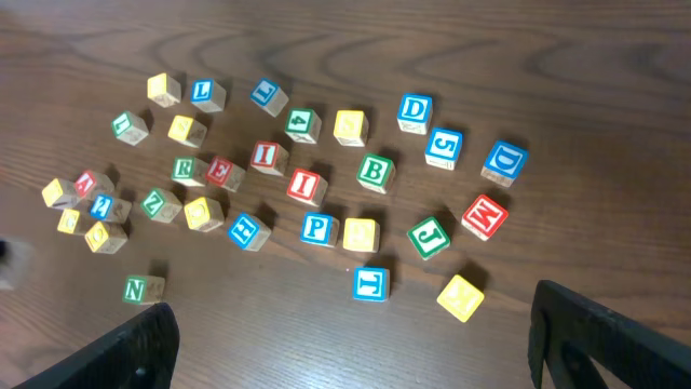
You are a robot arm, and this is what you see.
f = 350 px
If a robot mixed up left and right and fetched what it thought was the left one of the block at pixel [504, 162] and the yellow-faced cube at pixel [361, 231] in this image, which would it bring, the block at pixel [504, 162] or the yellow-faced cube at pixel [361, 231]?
the block
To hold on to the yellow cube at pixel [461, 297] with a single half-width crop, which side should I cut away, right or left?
left
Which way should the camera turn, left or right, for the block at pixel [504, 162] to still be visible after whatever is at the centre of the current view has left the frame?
right
